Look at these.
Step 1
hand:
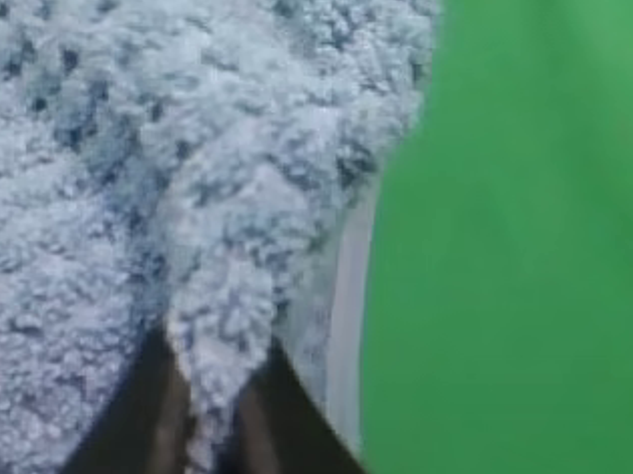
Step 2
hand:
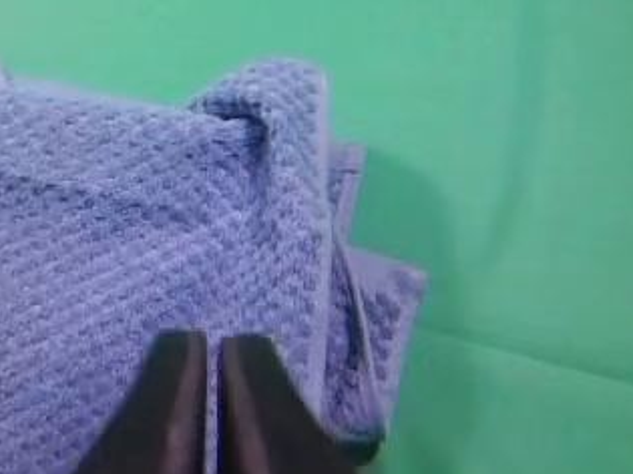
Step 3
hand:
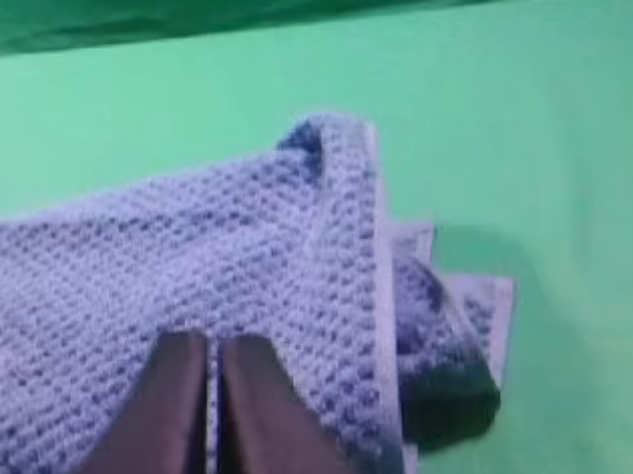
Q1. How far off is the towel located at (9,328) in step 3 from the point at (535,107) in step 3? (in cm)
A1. Approximately 29.9 centimetres

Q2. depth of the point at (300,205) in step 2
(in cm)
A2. Approximately 46.1 centimetres

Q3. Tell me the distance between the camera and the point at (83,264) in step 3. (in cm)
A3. Approximately 50.1 centimetres

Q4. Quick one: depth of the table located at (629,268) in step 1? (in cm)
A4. Approximately 31.2 centimetres

